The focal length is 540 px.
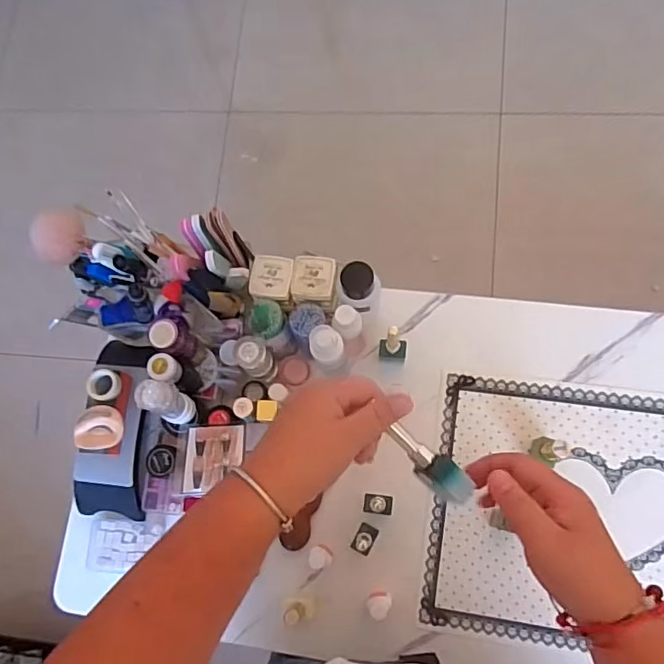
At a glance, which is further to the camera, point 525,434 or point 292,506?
point 525,434

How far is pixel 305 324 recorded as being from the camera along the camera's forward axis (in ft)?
1.935

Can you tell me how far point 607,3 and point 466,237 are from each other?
32.69 inches

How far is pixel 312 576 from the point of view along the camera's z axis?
0.602 metres

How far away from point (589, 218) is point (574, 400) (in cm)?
103.8

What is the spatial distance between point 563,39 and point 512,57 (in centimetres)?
16.2

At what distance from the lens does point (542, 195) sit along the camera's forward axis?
153.9cm

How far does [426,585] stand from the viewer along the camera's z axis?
1.928ft

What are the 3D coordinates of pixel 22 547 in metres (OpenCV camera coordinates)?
(-0.905, 0.632, 1.506)

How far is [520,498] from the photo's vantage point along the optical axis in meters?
0.382

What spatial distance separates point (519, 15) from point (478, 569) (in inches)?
63.95

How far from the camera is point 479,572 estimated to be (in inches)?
23.19

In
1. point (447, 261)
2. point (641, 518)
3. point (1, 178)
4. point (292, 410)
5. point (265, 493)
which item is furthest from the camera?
point (1, 178)

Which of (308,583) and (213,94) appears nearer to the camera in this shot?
(308,583)

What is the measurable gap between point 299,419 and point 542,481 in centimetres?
18.9

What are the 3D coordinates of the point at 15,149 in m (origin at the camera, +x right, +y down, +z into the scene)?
(-0.938, -0.531, 1.654)

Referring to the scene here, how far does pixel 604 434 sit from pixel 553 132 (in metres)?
1.221

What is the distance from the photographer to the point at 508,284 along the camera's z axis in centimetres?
145.7

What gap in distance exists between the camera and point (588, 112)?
161.8 centimetres

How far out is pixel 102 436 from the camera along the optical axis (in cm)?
58.8

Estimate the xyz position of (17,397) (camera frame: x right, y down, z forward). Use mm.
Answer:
(-914, 194, 1543)

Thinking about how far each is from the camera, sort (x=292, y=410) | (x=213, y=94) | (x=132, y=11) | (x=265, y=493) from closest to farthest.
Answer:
1. (x=265, y=493)
2. (x=292, y=410)
3. (x=132, y=11)
4. (x=213, y=94)

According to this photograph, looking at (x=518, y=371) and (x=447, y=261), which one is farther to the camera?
(x=447, y=261)
